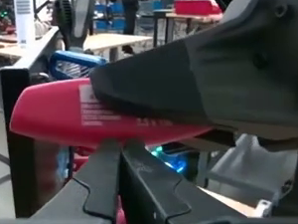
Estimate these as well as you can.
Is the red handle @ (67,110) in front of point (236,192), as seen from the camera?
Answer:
Yes.
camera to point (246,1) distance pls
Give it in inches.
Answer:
5.0 inches.
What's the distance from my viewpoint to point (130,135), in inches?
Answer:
4.5 inches.
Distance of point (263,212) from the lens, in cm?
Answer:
75.8 centimeters.
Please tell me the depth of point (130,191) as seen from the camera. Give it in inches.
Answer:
3.4 inches.
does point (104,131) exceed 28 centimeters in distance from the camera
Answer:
No.
